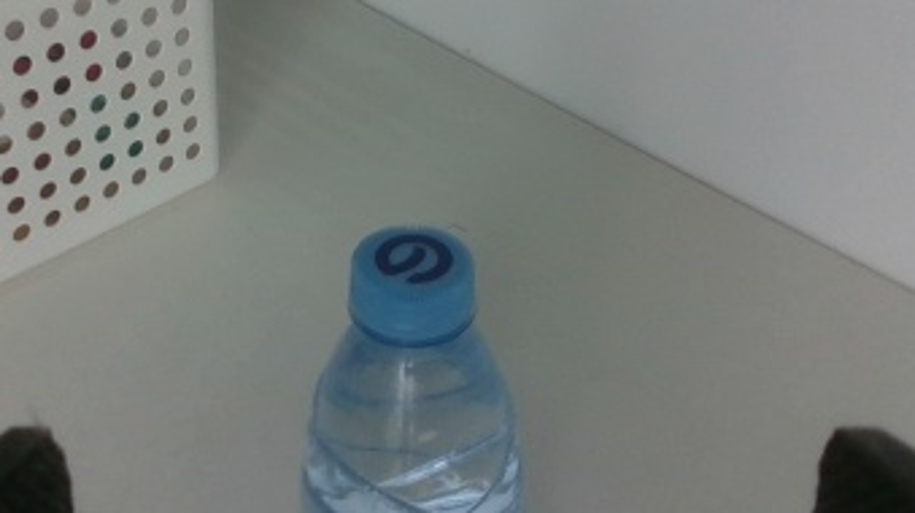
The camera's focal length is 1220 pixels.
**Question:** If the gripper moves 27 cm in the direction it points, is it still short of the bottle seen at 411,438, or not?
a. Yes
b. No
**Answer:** b

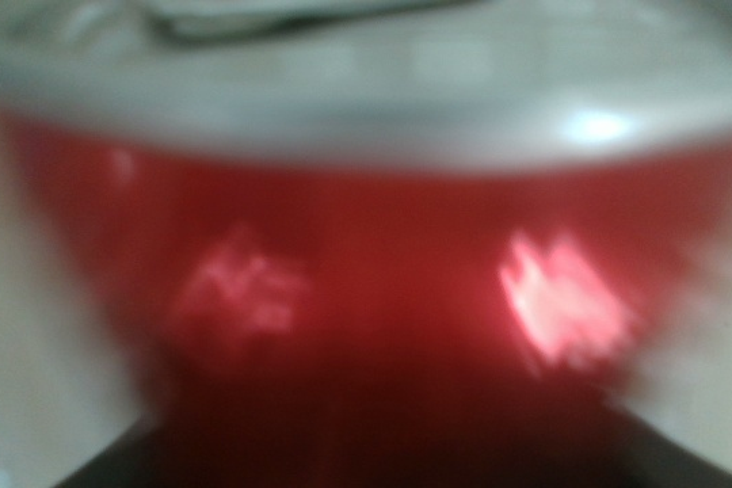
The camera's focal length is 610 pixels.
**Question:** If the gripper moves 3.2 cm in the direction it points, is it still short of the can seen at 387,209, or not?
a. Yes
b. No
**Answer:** a

